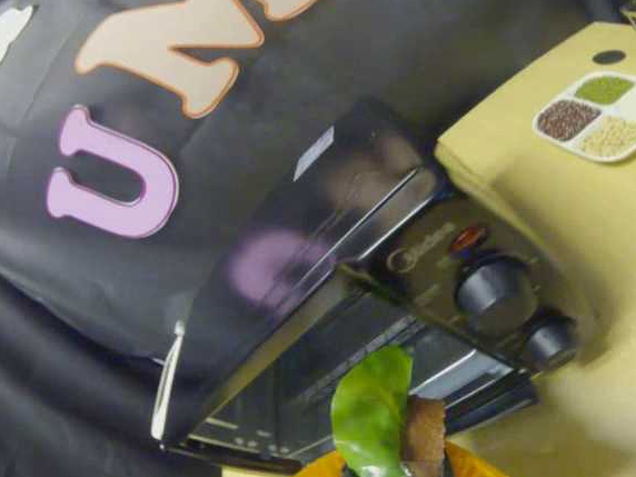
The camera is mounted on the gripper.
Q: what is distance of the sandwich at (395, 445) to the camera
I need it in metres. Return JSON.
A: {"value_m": 0.098}
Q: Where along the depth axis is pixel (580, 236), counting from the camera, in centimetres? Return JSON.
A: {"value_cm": 25.9}
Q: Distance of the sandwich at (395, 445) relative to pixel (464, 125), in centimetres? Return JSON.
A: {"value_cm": 54.1}
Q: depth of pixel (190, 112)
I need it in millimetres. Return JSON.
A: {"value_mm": 568}
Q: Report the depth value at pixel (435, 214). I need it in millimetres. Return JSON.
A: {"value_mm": 127}
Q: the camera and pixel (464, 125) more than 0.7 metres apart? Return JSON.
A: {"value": false}
